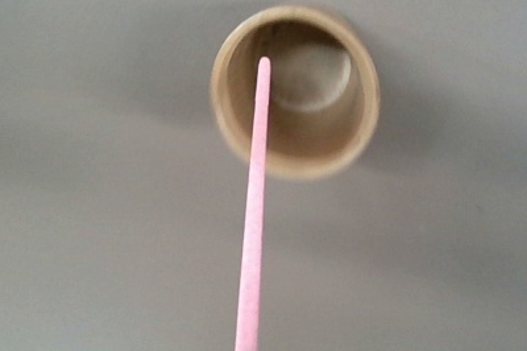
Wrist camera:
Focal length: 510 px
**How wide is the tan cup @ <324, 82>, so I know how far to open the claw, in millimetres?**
81 millimetres

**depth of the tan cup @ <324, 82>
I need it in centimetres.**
35.4 centimetres

